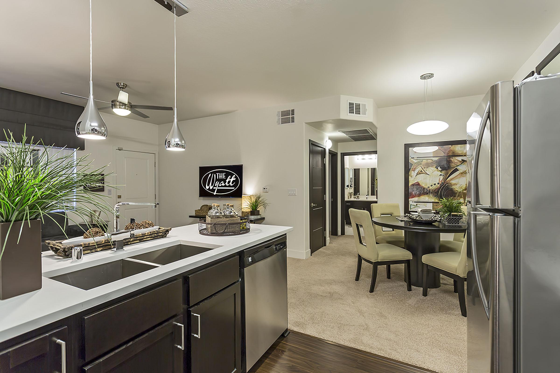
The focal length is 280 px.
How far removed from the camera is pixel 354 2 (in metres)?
2.25

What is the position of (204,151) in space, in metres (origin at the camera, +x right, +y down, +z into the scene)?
(-1.64, -0.76, 6.06)

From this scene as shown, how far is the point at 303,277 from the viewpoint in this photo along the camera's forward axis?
12.8ft

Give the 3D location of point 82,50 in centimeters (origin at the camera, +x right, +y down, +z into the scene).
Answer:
(-217, -149, 304)

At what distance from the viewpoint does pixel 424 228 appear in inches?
117

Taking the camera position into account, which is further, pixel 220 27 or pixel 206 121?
pixel 206 121

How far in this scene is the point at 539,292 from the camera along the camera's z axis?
1064 millimetres

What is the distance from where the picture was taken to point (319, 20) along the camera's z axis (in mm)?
2500

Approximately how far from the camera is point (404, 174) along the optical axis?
5.10 m

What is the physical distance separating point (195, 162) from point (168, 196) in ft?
3.73

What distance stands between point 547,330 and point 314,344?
1592mm

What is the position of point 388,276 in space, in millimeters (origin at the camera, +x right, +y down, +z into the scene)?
(1474, 1220, 3764)

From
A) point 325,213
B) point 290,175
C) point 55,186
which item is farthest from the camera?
point 325,213

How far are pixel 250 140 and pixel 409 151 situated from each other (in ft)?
9.85

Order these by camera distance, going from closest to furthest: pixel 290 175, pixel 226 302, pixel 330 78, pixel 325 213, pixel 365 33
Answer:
1. pixel 226 302
2. pixel 365 33
3. pixel 330 78
4. pixel 290 175
5. pixel 325 213

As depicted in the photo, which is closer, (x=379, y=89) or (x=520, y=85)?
(x=520, y=85)

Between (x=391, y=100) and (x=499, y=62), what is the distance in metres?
1.63

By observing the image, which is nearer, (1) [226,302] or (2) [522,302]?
(2) [522,302]

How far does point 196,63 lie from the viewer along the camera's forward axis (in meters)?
3.36

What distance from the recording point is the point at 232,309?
1711 mm

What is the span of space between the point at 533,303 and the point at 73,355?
1.69 metres

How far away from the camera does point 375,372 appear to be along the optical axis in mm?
1947

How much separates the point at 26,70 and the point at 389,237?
5.39 meters
